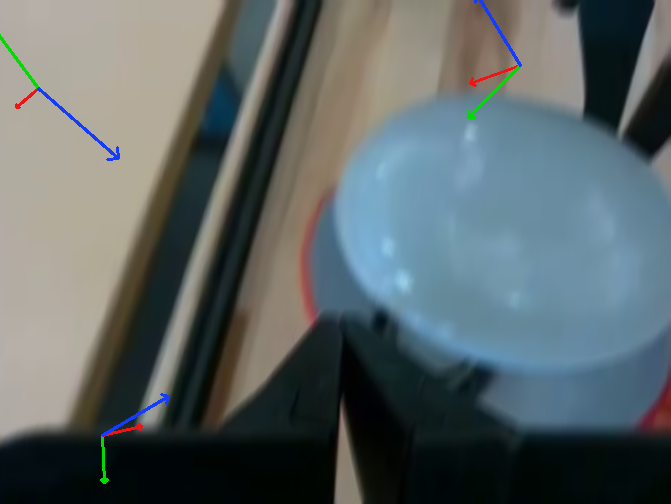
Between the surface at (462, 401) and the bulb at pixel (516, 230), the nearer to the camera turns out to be the surface at (462, 401).
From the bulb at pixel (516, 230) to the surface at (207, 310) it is 21.2 cm.
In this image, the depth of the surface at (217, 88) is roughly 37.0 cm.
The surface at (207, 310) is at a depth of 28.8 cm.
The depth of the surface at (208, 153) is 34.5 cm.
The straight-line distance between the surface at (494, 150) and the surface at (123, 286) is 26.0 cm.
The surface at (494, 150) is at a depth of 13.6 cm.
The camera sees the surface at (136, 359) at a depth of 29.4 cm.
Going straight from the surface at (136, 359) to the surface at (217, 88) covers 22.4 cm.
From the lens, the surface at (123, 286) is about 30.2 cm away.
